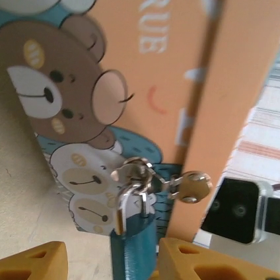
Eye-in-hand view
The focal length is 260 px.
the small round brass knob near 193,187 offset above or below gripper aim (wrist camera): 2.0 cm up
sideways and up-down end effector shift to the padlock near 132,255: 0.8 cm to the right; 0.5 cm down
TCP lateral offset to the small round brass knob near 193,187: 3.1 cm to the right
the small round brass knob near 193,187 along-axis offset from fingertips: 1.1 cm
